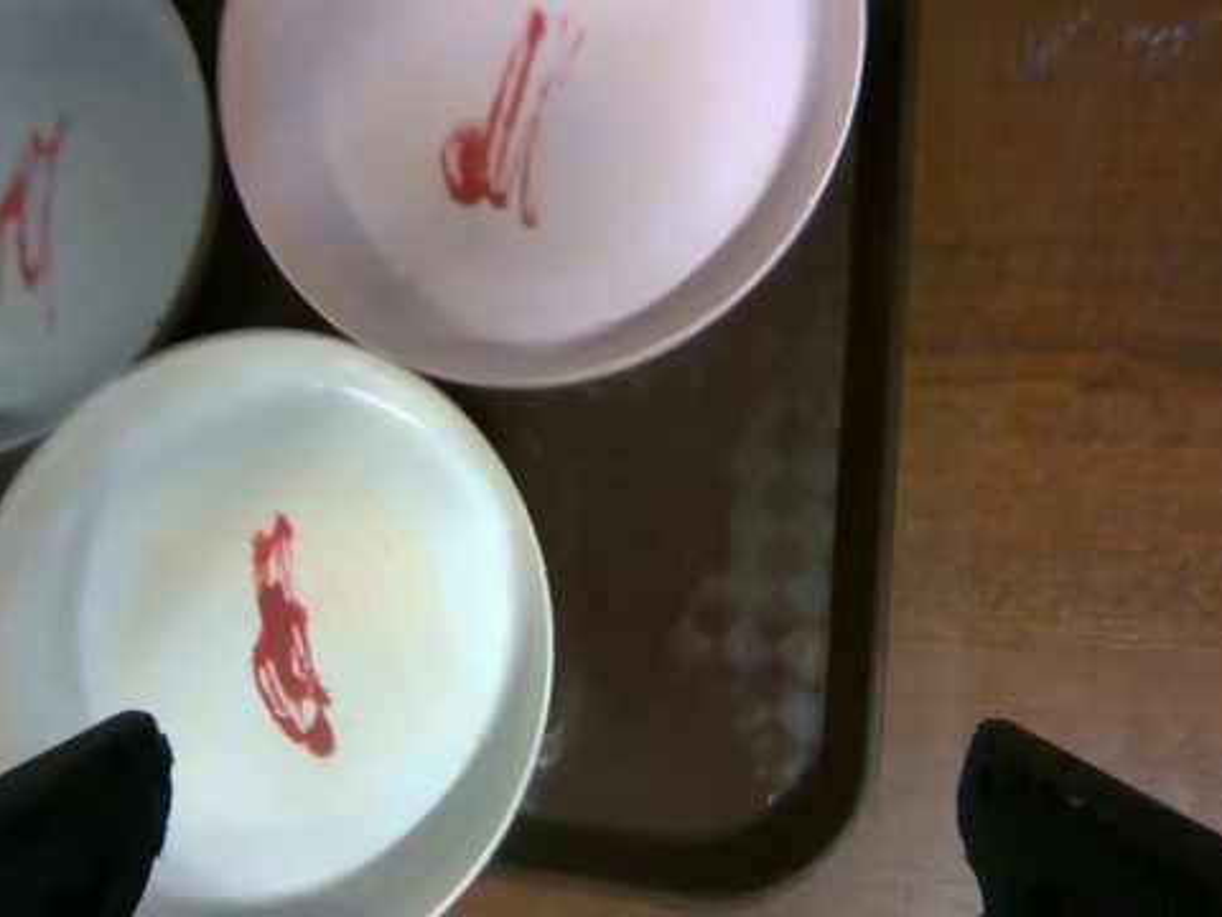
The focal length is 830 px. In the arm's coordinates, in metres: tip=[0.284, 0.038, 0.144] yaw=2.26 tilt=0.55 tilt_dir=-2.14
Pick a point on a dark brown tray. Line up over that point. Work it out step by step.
Dark brown tray: at (734, 551)
Going straight down, the gripper lands at: (656, 621)
Gap right in the image ≈ 0.023 m
Gap up in the image ≈ 0.021 m
Image right, in the arm's axes = (cos(yaw), sin(yaw)) = (cos(2.26), sin(2.26)) = (-0.636, 0.772)
Image up, in the arm's axes = (-sin(yaw), cos(yaw)) = (-0.772, -0.636)
Move = gap right × image right + gap up × image up = 0.023 × (-0.636, 0.772) + 0.021 × (-0.772, -0.636) = (-0.031, 0.004) m
New position = tip + move = (0.284, 0.038) + (-0.031, 0.004) = (0.253, 0.042) m
Length of the move = √((-0.031)² + 0.004²) = 0.031 m
Lined up before moving (within 0.02 m)? 0.031 ≥ 0.02, so no
